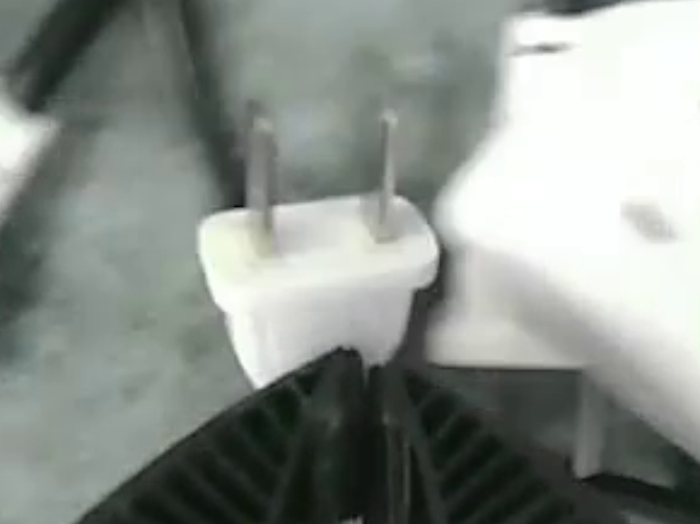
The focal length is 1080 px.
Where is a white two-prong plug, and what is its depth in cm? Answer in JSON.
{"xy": [317, 276], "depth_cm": 11.6}
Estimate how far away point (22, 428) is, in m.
0.137
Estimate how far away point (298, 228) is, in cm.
12.1
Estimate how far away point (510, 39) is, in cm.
12.3
